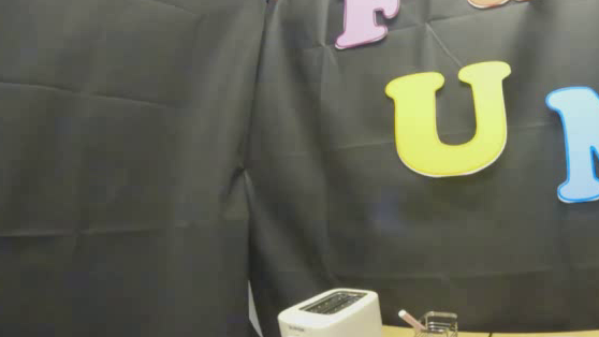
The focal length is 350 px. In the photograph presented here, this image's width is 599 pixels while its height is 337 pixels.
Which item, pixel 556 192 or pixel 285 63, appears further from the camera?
pixel 285 63

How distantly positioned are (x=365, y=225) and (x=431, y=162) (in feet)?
0.885

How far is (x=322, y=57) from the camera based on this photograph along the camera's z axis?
1.134 metres

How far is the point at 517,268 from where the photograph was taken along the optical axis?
2.189 ft

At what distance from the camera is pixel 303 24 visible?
1.236 meters

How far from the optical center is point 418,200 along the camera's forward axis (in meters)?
0.848

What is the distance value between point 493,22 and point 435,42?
0.627 ft

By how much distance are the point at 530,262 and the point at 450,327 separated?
0.902 ft

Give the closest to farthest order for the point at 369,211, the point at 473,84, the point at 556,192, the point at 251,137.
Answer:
the point at 556,192, the point at 473,84, the point at 369,211, the point at 251,137

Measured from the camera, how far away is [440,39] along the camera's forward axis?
0.893 m

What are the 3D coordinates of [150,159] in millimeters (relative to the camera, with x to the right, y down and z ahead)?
(-453, -34, 967)

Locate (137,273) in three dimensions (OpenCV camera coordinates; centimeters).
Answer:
(-47.6, 30.7, 85.2)

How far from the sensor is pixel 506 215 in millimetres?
706

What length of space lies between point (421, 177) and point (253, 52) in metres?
0.889

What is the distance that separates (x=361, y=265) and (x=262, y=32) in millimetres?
1109

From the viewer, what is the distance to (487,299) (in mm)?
701

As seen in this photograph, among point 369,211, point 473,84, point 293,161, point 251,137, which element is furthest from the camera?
point 251,137

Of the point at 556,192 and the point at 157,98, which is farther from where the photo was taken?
the point at 157,98

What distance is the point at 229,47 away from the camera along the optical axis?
4.082ft

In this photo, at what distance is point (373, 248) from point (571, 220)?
533 mm

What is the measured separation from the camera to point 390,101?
0.947m

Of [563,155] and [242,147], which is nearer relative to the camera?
[563,155]

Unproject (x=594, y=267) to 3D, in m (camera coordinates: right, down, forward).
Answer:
(0.666, 0.270, 0.548)
